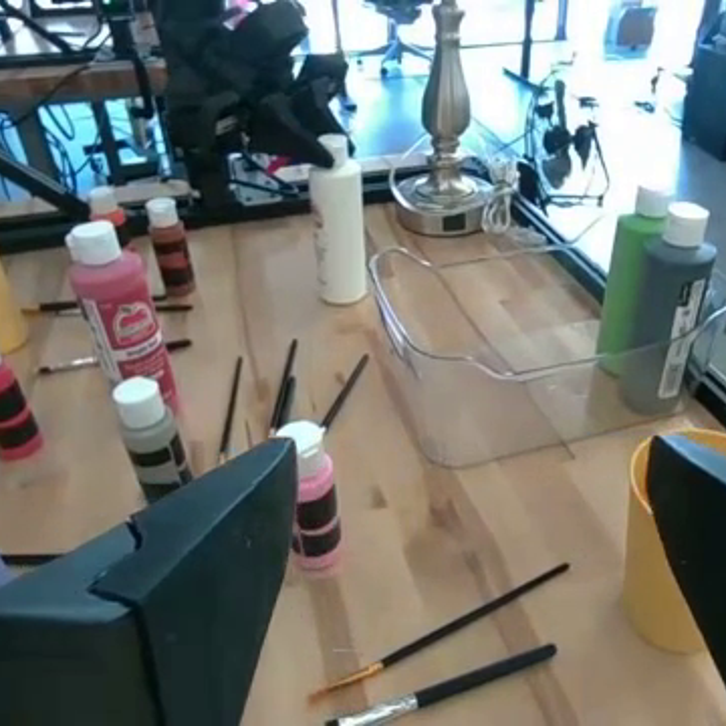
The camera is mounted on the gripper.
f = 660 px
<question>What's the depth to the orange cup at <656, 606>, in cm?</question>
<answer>34.7 cm</answer>
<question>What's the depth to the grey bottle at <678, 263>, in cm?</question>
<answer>44.8 cm</answer>
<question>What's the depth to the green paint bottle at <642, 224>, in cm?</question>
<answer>48.8 cm</answer>
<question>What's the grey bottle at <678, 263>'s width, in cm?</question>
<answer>4.7 cm</answer>
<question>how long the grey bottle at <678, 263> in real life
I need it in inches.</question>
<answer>6.5 in</answer>
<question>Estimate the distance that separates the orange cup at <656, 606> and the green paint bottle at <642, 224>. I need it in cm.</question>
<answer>27.4 cm</answer>
